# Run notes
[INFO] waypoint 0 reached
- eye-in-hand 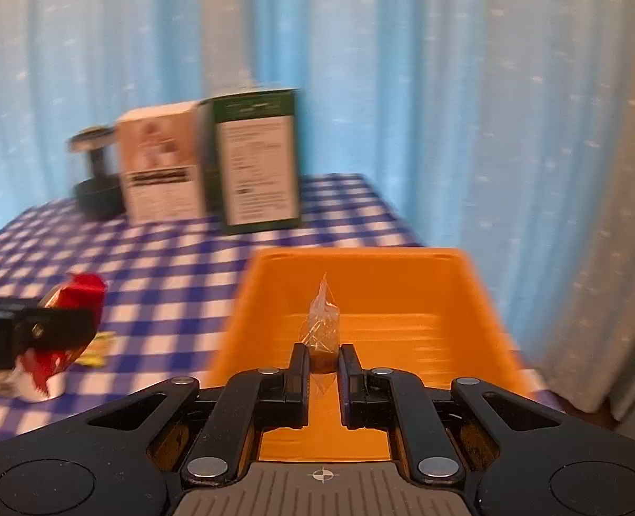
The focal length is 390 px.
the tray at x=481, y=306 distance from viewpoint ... 12 in
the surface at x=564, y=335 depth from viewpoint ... 42 in
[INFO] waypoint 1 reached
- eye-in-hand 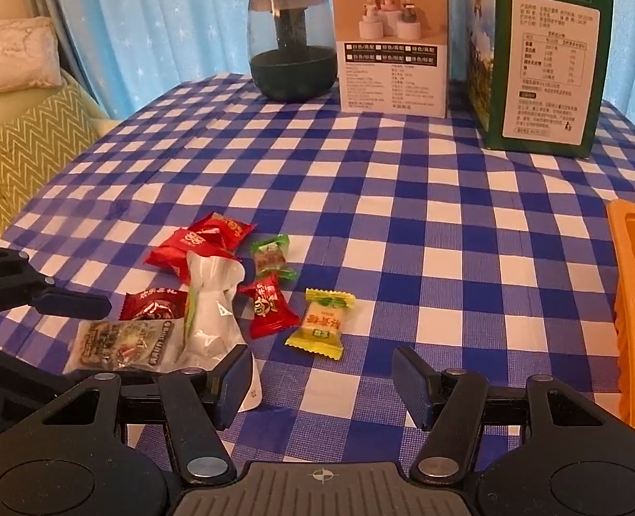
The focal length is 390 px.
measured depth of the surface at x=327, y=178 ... 14 in
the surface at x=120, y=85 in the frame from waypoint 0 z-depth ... 32 in
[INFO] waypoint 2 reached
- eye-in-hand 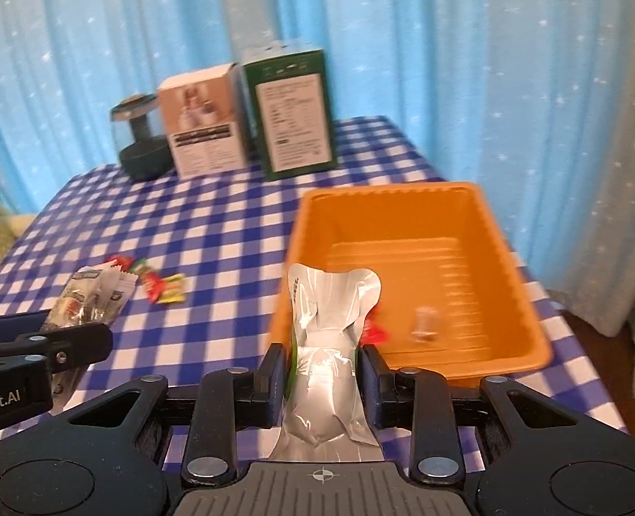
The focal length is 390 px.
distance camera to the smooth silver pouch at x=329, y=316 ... 6 in
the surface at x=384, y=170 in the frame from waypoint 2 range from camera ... 25 in
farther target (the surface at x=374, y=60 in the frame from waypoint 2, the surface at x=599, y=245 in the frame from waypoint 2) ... the surface at x=599, y=245 in the frame from waypoint 2
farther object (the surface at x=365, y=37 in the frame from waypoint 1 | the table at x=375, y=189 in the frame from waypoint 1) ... the surface at x=365, y=37 in the frame from waypoint 1
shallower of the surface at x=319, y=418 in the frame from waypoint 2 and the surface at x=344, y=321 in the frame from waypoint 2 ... the surface at x=319, y=418 in the frame from waypoint 2
